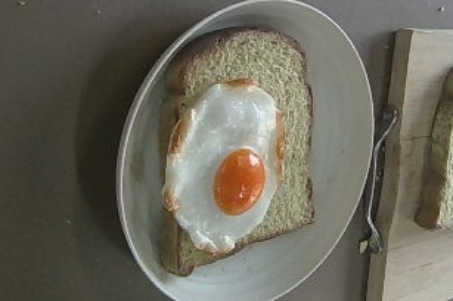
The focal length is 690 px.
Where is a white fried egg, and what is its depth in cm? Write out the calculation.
Pixel: (226, 140)
Edge pixels: (214, 252), (235, 80)
Span in the image = √((235 − 214)² + (252 − 80)²) = 173 px
True span ≈ 10.3 cm
Depth = focal length × true span / span in the image = 690 × 10.3 / 173 = 41.1 cm
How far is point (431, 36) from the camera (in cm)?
53.2
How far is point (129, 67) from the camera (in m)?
0.383
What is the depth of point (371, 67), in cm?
51.7
